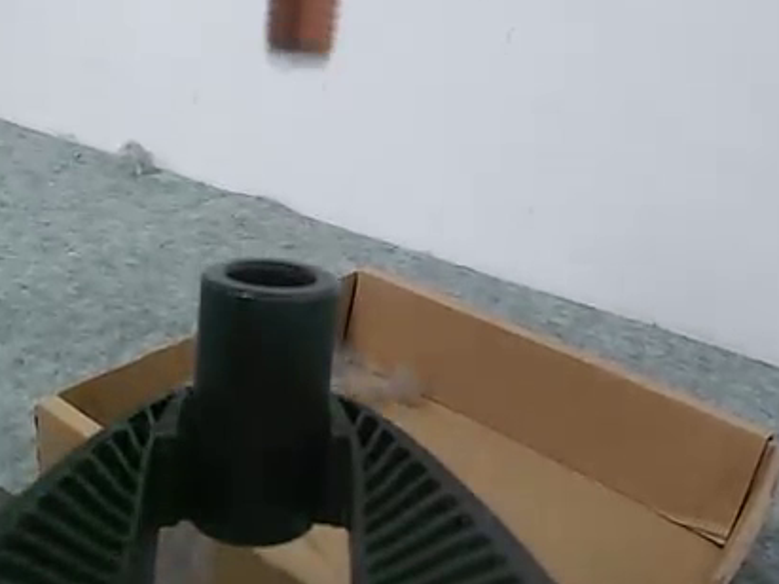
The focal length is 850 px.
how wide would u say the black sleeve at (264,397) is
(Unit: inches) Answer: 0.7 inches
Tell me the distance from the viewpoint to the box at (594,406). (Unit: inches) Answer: 11.9 inches
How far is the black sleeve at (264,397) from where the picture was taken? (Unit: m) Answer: 0.107 metres
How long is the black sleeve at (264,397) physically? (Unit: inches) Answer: 1.5 inches
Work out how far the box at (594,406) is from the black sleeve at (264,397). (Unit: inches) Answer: 8.8 inches
